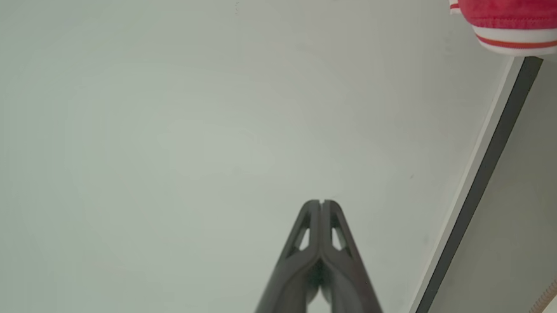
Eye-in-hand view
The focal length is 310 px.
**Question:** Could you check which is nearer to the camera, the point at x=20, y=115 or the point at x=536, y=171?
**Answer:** The point at x=536, y=171.

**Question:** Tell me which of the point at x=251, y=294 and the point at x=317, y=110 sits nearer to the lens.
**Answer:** The point at x=317, y=110.

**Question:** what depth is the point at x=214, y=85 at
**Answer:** About 650 mm.

